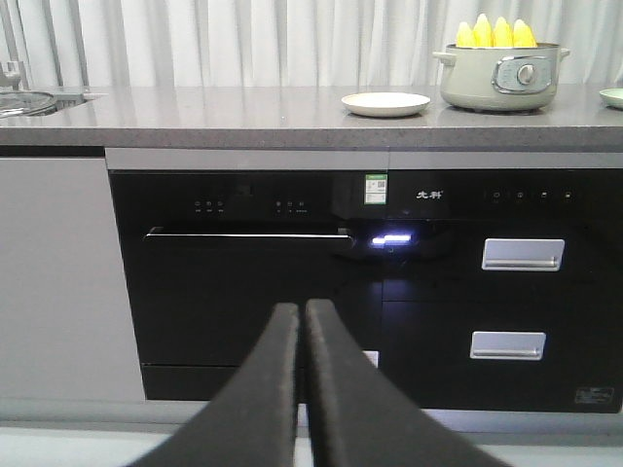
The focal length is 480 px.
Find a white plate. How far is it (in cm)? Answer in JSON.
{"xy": [382, 109], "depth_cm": 99.9}
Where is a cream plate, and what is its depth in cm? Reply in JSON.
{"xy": [613, 96], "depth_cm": 104.3}
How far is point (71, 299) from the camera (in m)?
1.127
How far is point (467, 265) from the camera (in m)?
1.053
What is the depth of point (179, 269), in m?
1.084
